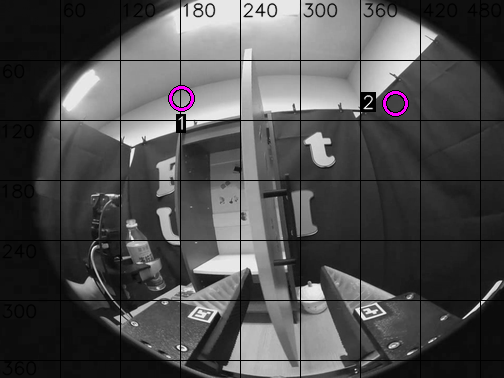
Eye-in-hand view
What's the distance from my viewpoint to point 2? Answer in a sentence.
Seen from the camera, point 2 lies at a depth of 65.6 cm.
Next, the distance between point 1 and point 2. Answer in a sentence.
The actual distance between point 1 and point 2 is close to 215.5 cm.
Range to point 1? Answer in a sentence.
Point 1 appears at a camera distance of 164.6 cm.
